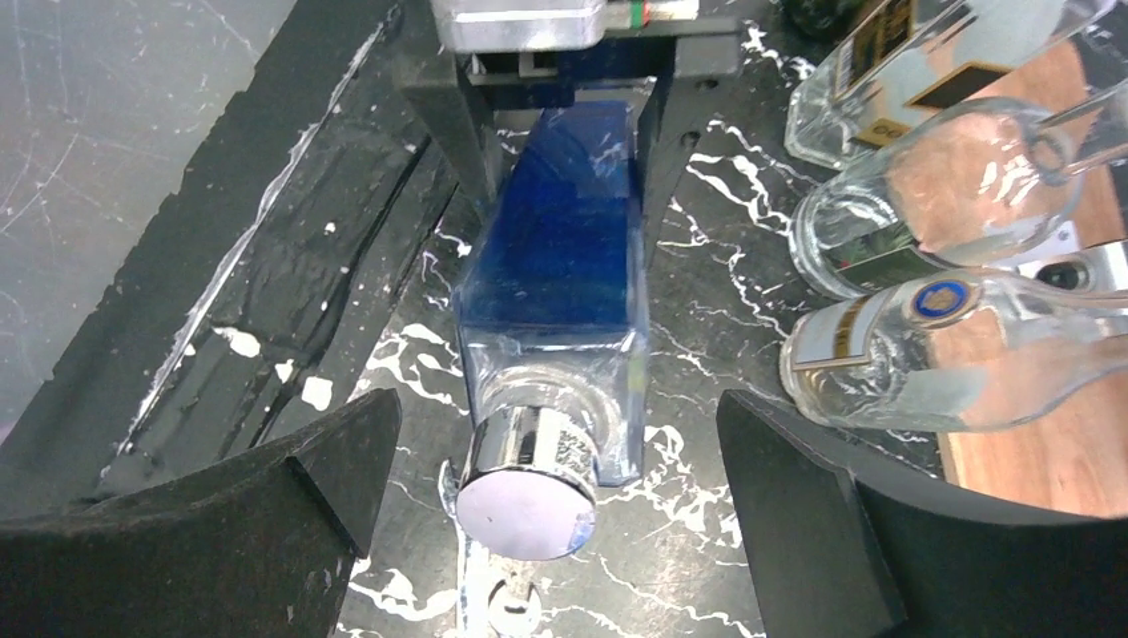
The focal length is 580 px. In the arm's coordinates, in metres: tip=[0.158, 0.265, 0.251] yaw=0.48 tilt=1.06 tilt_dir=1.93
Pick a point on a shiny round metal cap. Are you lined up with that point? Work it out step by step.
Shiny round metal cap: at (527, 495)
Going straight down, the gripper lands at: (554, 399)
Offset right in the picture: about -0.008 m
Offset up in the picture: about -0.023 m
Picture right, in the arm's axes = (cos(yaw), sin(yaw)) = (cos(0.48), sin(0.48)) = (0.887, 0.462)
Picture up, in the arm's axes = (-sin(yaw), cos(yaw)) = (-0.462, 0.887)
Move = offset right * picture right + offset up * picture up = -0.008 * (0.887, 0.462) + (-0.023) * (-0.462, 0.887) = (0.004, -0.024) m
Goal = tip + move = (0.158, 0.265) + (0.004, -0.024) = (0.162, 0.241) m
Distance to move = sqrt(0.004^2 + (-0.024)^2) = 0.024 m
Lined up (within 0.02 m)? 0.024 >= 0.02, so no
